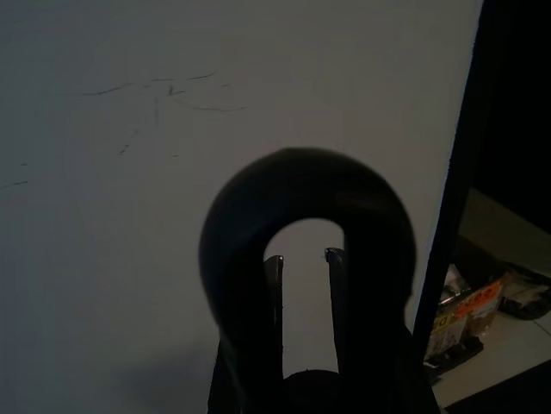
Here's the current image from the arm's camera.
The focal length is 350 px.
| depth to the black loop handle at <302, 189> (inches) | 2.1 |
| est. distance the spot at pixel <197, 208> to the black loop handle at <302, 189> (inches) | 10.4 |
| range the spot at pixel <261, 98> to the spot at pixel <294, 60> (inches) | 1.6 |
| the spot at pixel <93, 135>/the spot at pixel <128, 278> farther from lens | spot at pixel <128, 278> |
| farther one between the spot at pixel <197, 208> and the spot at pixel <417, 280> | spot at pixel <417, 280> |
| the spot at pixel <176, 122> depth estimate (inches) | 10.7 |
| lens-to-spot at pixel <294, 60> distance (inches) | 11.0 |
